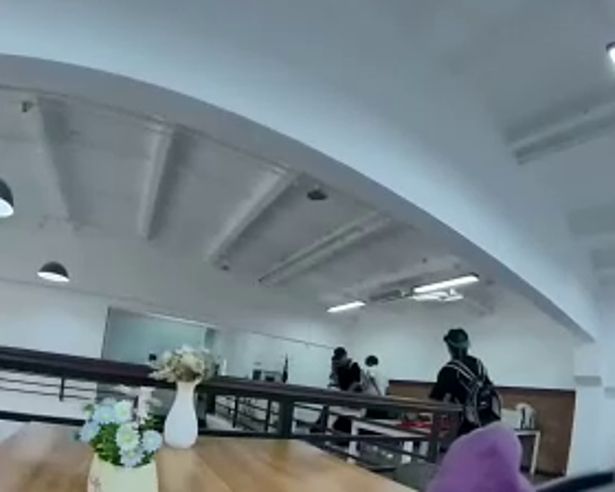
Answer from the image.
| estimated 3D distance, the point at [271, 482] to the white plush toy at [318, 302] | no white plush toy in this image |
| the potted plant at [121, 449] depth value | 0.36m |
